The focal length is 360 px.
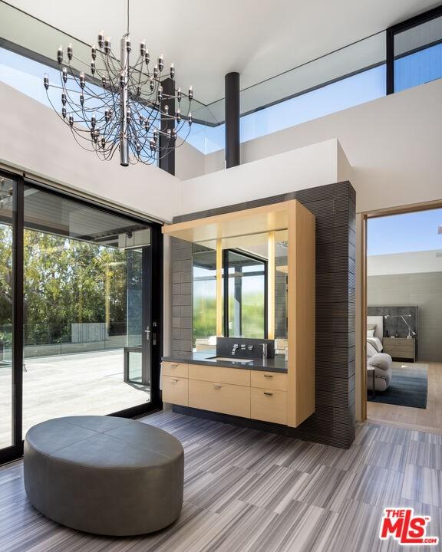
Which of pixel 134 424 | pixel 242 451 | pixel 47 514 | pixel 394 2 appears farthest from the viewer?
pixel 394 2

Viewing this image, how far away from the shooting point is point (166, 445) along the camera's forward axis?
2.27 metres

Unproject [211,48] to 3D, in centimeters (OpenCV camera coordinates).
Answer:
(-12, -281, 441)

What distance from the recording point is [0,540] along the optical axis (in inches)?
78.4

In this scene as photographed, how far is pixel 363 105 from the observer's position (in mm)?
4176

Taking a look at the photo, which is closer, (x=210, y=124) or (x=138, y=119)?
(x=138, y=119)

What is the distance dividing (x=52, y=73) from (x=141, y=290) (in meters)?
2.40

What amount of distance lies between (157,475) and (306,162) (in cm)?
312

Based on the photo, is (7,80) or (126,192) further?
(126,192)

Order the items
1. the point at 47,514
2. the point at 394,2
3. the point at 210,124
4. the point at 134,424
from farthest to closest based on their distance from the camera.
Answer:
the point at 210,124, the point at 394,2, the point at 134,424, the point at 47,514

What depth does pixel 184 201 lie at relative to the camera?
4.73 meters

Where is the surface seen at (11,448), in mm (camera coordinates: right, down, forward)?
(-1730, 1425, 2957)

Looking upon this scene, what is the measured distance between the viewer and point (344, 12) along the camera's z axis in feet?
12.9

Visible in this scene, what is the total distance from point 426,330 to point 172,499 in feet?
27.5

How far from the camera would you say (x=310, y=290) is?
3312 millimetres

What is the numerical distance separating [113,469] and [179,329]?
2605mm

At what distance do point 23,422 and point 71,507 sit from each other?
1.37 meters

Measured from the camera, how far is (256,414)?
322cm

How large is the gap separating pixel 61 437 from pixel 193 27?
430cm

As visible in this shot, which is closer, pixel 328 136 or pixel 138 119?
pixel 138 119

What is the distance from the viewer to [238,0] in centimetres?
369

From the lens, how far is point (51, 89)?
3273 millimetres

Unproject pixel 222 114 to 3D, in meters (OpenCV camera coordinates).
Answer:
(0.02, -2.40, 5.31)
